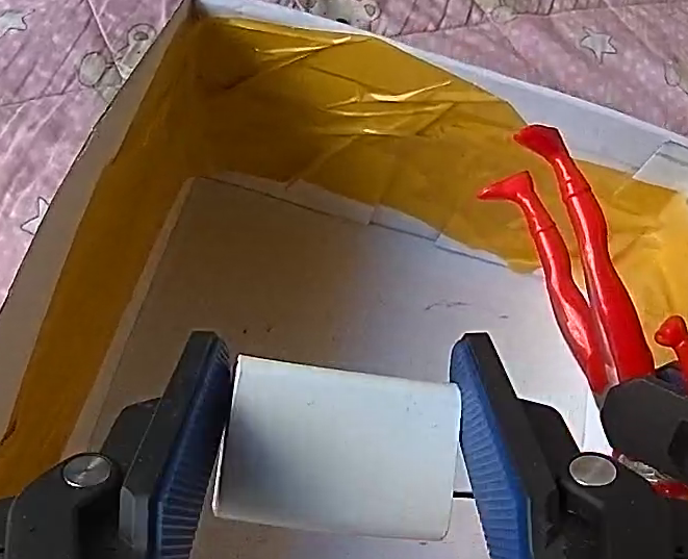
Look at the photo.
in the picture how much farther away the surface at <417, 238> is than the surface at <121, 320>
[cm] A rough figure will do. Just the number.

6

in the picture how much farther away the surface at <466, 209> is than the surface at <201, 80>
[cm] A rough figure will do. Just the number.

4

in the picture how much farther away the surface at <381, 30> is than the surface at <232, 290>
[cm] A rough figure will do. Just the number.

9

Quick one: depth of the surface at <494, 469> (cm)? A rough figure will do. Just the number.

9

